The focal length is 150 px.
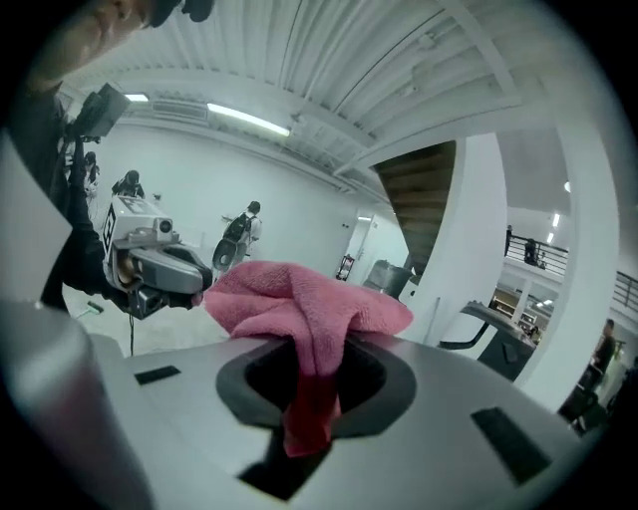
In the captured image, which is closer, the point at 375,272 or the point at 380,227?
the point at 375,272

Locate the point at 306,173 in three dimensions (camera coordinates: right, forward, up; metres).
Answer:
(-0.240, 3.160, 1.755)

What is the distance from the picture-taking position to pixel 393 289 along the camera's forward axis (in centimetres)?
224.0

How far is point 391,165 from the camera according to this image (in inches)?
74.75

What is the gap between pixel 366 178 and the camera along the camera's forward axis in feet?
9.16

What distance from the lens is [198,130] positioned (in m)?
1.96

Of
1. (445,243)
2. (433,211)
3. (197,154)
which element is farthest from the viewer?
(197,154)

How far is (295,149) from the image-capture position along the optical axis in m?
2.79

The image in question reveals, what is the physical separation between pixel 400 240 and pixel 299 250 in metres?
2.92

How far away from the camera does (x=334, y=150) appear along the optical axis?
237.9 cm

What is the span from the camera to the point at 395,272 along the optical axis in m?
2.23

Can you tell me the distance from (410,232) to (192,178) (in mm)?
4473

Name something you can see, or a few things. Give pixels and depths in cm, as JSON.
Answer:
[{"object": "cloth", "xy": [300, 300], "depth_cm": 9.2}]

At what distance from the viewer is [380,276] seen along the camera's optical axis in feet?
7.79

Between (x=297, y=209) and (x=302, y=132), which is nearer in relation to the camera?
(x=302, y=132)

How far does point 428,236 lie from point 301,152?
2.95 m

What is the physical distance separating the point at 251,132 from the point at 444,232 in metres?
3.62

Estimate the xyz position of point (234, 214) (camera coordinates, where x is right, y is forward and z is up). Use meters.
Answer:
(-1.736, 2.889, 0.778)
